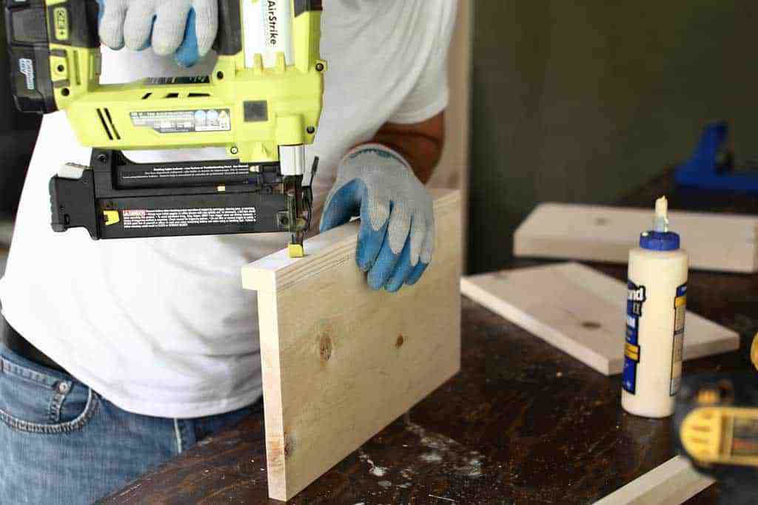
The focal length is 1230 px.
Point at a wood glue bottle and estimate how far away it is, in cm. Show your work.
Pixel: (654, 321)
Opposite edges: (648, 416), (663, 197)
Span in the image = √((663 − 648)² + (416 − 197)²) = 220 px
True span ≈ 21.6 cm
Depth = focal length × true span ÷ span in the image = 1230 × 21.6 ÷ 220 = 120.8 cm
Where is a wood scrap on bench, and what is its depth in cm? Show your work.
Pixel: (581, 313)
Opposite edges: (461, 281), (738, 347)
Span in the image = √((738 − 461)² + (347 − 281)²) = 285 px
True span ≈ 35.2 cm
Depth = focal length × true span ÷ span in the image = 1230 × 35.2 ÷ 285 = 151.9 cm
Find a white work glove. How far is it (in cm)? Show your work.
Pixel: (383, 215)
Opposite edges: (358, 147), (408, 285)
Span in the image = √((408 − 358)² + (285 − 147)²) = 147 px
True span ≈ 14.1 cm
Depth = focal length × true span ÷ span in the image = 1230 × 14.1 ÷ 147 = 118.0 cm
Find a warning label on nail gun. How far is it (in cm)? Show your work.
Pixel: (188, 217)
Opposite edges: (123, 219), (256, 213)
Span in the image = √((256 − 123)² + (219 − 213)²) = 133 px
True span ≈ 12.0 cm
Depth = focal length × true span ÷ span in the image = 1230 × 12.0 ÷ 133 = 111.0 cm
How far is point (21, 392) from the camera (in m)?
1.265
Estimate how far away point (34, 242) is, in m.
1.253
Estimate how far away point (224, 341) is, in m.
1.280
